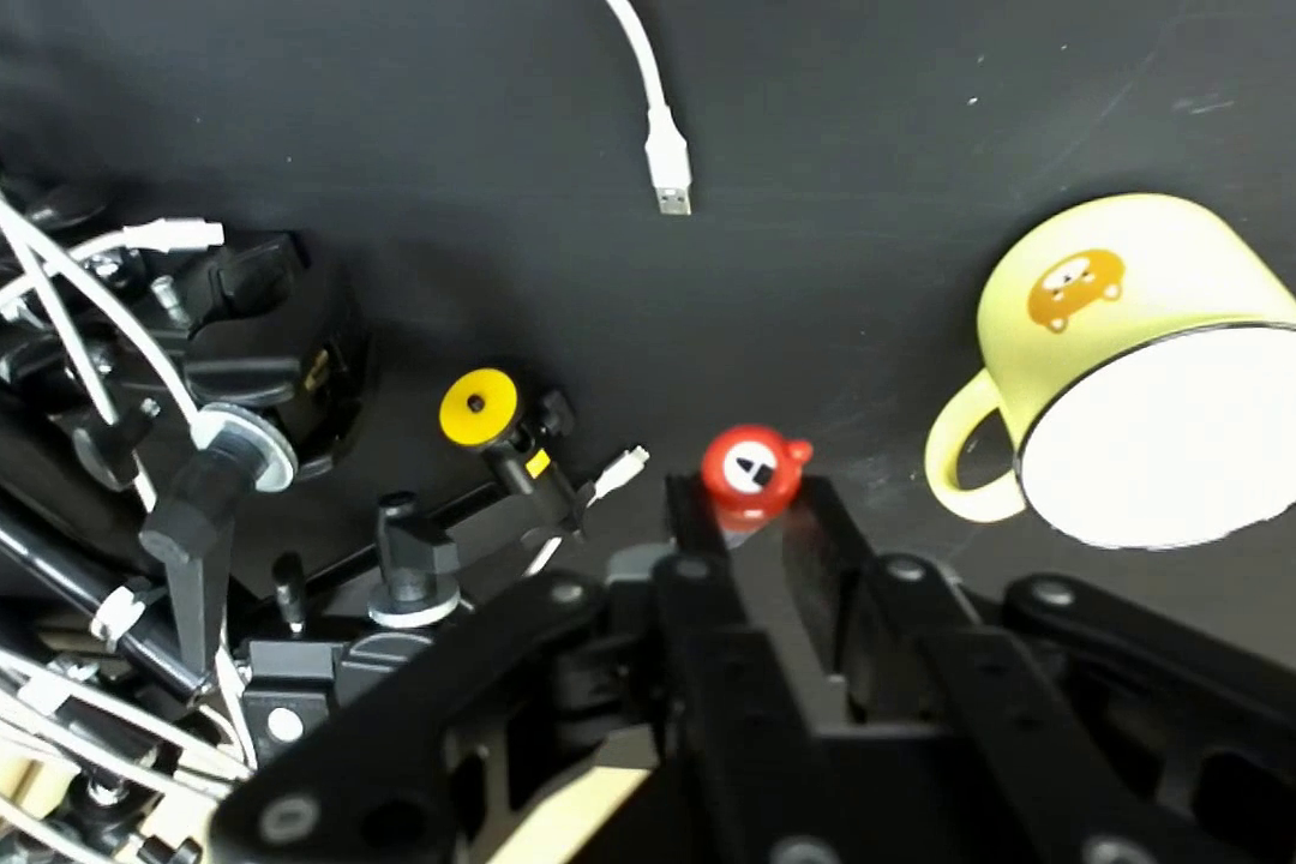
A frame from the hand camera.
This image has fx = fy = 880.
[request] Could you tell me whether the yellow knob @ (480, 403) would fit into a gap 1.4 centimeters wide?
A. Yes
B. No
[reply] B.
